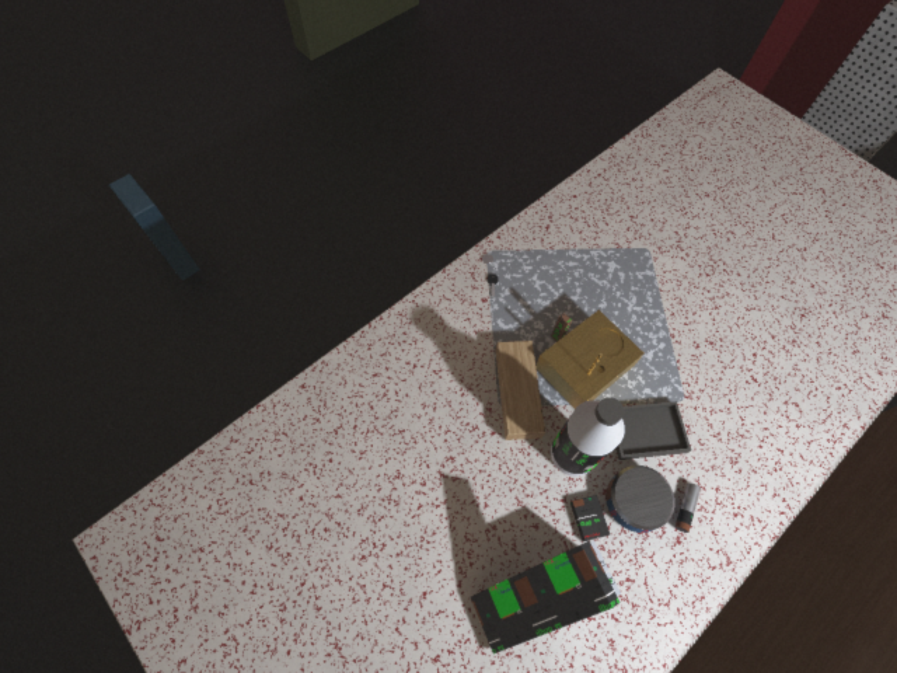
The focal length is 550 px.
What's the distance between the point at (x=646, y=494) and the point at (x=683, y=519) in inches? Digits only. 2.4
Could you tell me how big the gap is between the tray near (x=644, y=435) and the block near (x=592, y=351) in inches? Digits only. 1.0
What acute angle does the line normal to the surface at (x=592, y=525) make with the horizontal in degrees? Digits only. 90
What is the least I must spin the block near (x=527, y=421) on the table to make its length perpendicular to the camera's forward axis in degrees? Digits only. 86
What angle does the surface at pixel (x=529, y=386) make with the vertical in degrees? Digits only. 90
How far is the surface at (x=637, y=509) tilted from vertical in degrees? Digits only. 90
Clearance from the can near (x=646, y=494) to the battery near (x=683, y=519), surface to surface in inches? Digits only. 0.5
